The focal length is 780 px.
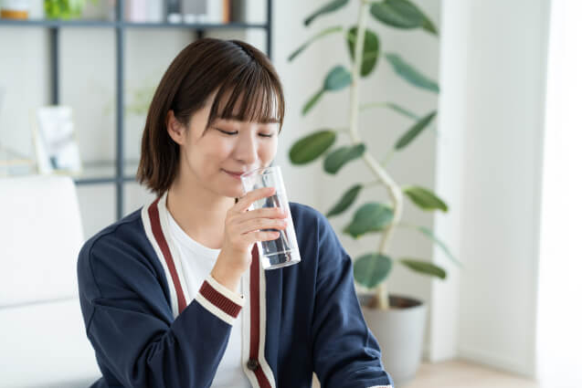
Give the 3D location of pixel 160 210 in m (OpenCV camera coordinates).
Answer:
(-0.23, 0.03, 1.40)

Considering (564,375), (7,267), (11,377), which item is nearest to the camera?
(11,377)

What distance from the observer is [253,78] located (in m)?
1.28

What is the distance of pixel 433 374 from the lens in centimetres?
308

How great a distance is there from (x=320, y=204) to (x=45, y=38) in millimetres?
1481

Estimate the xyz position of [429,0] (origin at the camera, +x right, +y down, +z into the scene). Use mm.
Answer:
(553, -772, 3117)

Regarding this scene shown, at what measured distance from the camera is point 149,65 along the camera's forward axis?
3483mm

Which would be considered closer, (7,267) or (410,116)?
(7,267)

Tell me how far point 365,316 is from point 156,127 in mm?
1736

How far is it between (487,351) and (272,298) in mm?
2041

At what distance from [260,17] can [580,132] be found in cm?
147

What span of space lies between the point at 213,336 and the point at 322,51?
8.93ft

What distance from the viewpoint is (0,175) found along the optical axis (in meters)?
2.79

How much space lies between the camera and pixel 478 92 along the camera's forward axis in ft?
10.3

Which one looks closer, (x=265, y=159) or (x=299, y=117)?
(x=265, y=159)

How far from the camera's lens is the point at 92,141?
3391 mm

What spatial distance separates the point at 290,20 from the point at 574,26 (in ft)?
4.53

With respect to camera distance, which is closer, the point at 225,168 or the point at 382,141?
the point at 225,168

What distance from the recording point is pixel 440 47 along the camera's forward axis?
3.07 metres

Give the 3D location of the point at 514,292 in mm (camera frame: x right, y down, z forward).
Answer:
(876, 386, 3060)

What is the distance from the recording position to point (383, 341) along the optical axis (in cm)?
290

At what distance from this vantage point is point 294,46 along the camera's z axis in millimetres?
3656

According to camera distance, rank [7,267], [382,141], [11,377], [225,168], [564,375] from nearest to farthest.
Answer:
1. [225,168]
2. [11,377]
3. [7,267]
4. [564,375]
5. [382,141]
